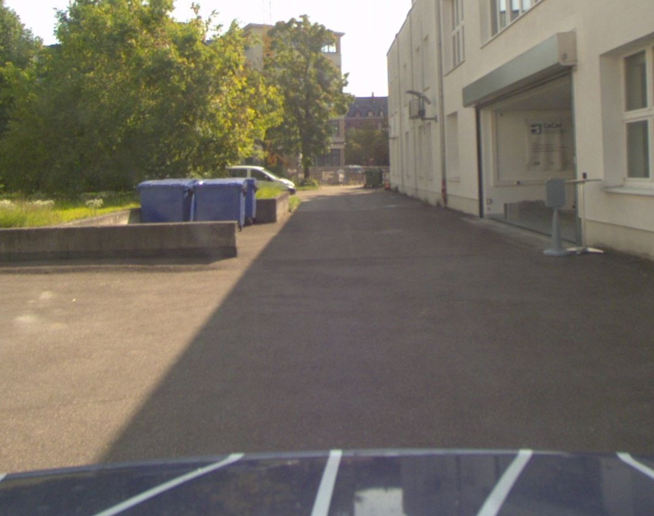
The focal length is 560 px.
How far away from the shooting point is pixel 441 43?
63.2 ft

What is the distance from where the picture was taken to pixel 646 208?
750cm

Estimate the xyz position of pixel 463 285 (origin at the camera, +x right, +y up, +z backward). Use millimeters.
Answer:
(1784, -332, -7440)

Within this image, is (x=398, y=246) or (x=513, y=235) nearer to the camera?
(x=398, y=246)

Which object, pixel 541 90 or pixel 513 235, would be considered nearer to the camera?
pixel 541 90

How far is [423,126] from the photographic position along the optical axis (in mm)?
23154

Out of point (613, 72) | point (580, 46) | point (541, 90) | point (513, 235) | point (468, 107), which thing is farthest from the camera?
point (468, 107)

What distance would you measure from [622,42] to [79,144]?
14.5 meters

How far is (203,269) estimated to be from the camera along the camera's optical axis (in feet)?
29.4

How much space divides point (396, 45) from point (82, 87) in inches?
708

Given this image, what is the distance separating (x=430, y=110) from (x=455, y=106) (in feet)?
13.1

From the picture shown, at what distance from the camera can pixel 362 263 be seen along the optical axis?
371 inches

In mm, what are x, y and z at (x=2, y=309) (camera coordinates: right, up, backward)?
(-4093, -605, -7335)

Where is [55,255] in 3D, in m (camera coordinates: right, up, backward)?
(-4.31, 0.08, -9.10)

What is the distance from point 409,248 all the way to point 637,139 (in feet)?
15.0

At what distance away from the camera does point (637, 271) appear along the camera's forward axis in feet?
25.7

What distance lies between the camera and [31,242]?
9.12 m

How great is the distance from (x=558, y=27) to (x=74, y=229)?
9560 millimetres

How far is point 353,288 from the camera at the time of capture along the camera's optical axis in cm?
765

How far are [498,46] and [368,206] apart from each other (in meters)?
11.7

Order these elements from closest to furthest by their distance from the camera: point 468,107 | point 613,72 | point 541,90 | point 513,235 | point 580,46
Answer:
1. point 613,72
2. point 580,46
3. point 541,90
4. point 513,235
5. point 468,107

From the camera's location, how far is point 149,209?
13.6 m

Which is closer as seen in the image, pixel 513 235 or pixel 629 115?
pixel 629 115
